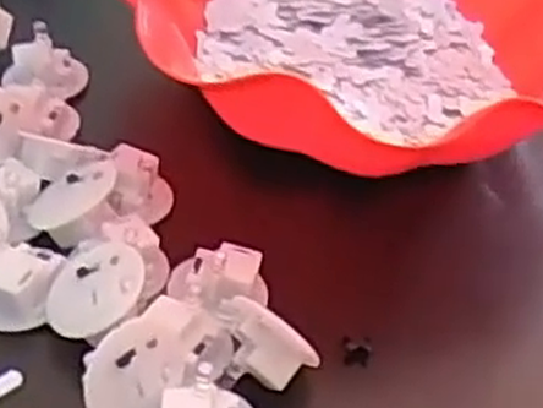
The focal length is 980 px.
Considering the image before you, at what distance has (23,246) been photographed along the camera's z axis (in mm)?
330

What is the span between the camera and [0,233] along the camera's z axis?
33.7 cm

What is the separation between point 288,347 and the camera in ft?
0.98

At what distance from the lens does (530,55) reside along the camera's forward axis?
42.7 centimetres

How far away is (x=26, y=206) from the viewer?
355mm

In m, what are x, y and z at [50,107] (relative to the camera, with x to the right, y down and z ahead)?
(-0.085, -0.038, 0.392)

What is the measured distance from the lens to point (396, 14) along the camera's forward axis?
17.66 inches

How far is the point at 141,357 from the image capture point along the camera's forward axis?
0.957 feet

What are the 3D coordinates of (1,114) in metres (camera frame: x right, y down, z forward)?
(-0.096, -0.033, 0.363)

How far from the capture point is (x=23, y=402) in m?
0.30

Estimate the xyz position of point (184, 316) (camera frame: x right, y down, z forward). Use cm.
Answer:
(-2.6, 3.4, 31.1)

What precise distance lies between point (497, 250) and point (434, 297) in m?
0.04

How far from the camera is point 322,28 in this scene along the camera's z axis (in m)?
0.44
